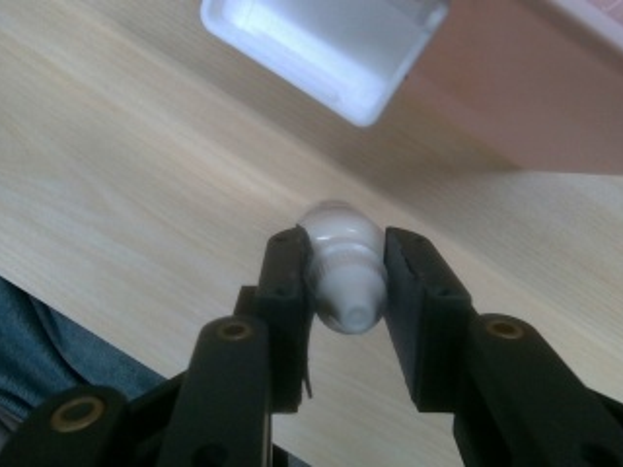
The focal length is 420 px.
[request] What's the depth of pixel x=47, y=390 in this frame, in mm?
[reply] 278 mm.
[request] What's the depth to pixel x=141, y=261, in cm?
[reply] 20.2 cm.
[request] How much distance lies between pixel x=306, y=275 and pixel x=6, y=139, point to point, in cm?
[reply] 17.4 cm.
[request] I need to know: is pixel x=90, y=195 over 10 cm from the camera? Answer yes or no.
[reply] Yes.
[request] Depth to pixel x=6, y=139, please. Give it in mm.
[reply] 192 mm.
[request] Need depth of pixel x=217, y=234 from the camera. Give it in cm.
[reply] 19.9 cm.
